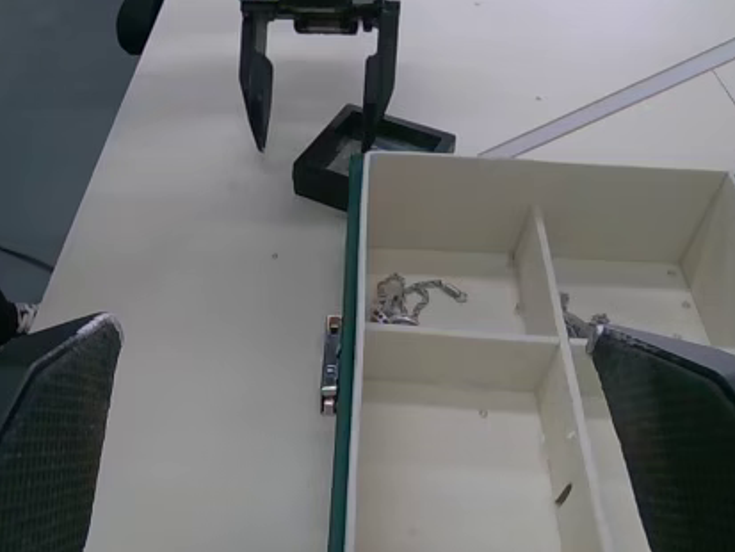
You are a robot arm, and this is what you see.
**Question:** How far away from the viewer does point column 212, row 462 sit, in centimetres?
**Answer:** 25.9 cm

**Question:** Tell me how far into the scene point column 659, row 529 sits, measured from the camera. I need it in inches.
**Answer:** 3.5 in

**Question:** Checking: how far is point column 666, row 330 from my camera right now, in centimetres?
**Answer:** 31.6 cm

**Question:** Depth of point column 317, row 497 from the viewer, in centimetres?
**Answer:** 25.5 cm

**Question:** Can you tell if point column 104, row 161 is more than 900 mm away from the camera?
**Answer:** no

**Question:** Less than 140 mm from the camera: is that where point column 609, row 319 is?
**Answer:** no

